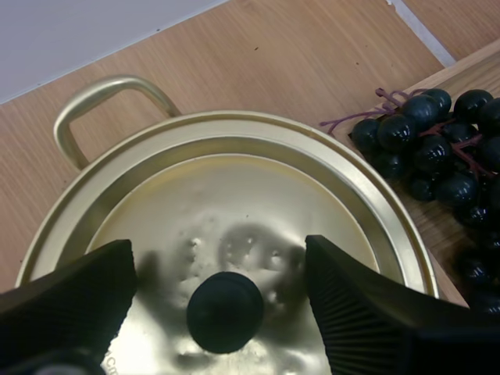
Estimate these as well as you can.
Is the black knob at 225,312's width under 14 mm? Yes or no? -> no
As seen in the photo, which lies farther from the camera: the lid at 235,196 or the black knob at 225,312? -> the lid
